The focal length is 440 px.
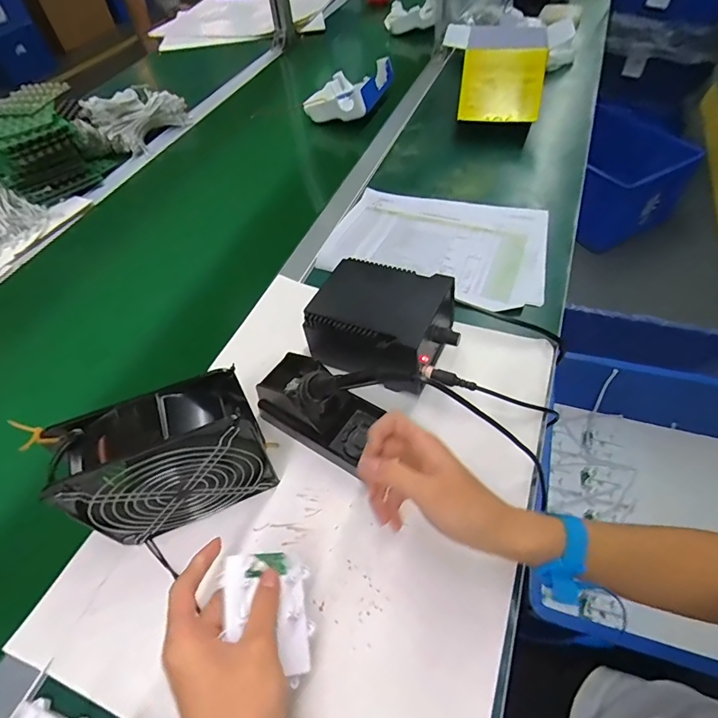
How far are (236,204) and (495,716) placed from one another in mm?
995

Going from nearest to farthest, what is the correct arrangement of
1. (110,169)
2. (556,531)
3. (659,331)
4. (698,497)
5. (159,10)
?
1. (556,531)
2. (698,497)
3. (110,169)
4. (659,331)
5. (159,10)

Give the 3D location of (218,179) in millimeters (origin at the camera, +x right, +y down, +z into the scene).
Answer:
(-312, -401, 979)

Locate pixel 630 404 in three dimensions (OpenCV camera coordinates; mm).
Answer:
(450, 75, 728)

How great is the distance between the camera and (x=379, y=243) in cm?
65.6

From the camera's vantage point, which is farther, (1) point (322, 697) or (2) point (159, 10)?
(2) point (159, 10)

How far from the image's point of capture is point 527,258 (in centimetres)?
62.0

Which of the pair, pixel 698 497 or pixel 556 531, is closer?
pixel 556 531

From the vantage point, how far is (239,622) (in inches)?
11.94

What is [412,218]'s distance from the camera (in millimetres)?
693

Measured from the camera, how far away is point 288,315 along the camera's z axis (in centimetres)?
58.1

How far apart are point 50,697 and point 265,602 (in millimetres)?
209

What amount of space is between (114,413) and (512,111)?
838mm

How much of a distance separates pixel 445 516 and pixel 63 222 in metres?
0.771

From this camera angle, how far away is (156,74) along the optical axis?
1889mm

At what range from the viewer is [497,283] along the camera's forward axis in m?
0.587

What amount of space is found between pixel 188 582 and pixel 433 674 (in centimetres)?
20.6

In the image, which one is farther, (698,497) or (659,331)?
(659,331)

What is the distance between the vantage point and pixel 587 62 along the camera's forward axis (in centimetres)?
105.2

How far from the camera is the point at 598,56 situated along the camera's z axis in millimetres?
1003

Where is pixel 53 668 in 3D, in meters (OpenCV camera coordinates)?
(-0.251, 0.254, 0.360)

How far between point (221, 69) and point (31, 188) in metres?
1.437

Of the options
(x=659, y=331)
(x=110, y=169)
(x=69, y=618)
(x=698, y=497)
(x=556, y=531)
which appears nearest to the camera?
(x=556, y=531)
